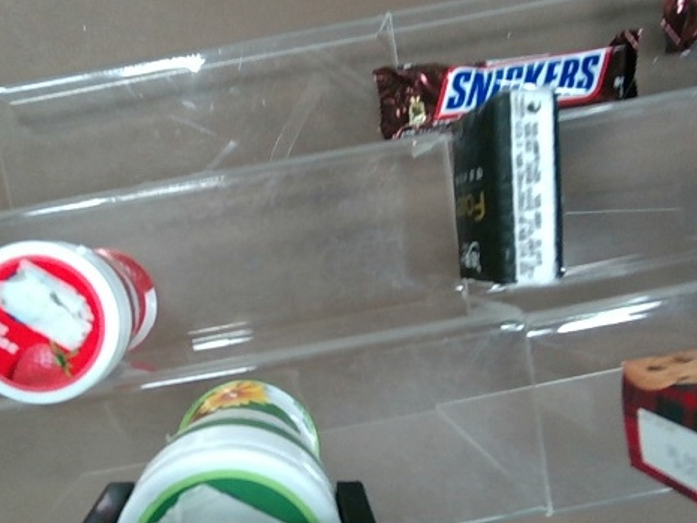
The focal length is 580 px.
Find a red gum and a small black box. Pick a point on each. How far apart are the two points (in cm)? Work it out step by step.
Red gum: at (53, 318), depth: about 18.7 cm
Small black box: at (508, 185), depth: about 21.9 cm
Gap across the image: about 16.9 cm
Depth gap = 21.9 - 18.7 = 3.2 cm
Straight-line distance = sqrt(gap across the image^2 + depth gap^2) = sqrt(16.9^2 + 3.2^2) = 17.2 cm
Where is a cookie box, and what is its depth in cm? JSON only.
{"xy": [690, 426], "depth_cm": 17.8}
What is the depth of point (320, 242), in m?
0.332
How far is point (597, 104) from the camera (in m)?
0.307
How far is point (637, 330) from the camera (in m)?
0.237
